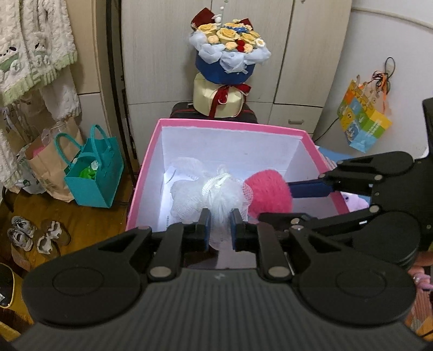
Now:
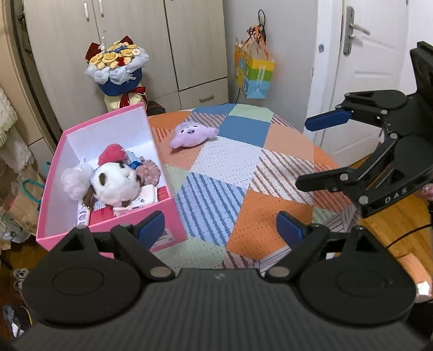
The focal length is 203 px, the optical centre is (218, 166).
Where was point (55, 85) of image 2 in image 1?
[136, 39]
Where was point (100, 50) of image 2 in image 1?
[214, 21]
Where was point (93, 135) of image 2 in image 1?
[209, 146]
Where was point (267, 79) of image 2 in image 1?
[376, 135]
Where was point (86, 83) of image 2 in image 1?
[177, 51]
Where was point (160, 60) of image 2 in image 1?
[268, 62]
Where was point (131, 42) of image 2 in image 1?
[252, 28]
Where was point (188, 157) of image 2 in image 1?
hidden
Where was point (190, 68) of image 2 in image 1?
[294, 84]
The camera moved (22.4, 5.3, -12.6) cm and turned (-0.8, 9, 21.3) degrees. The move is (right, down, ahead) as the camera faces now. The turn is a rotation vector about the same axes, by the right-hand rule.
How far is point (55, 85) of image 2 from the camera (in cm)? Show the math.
Match in image 1: (136, 39)
Lens distortion: too large to triangulate
Depth by eye ≈ 69.3 cm
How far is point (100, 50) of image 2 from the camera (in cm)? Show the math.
Match in image 1: (214, 21)
Lens distortion: too large to triangulate
Depth by eye ≈ 63.4 cm
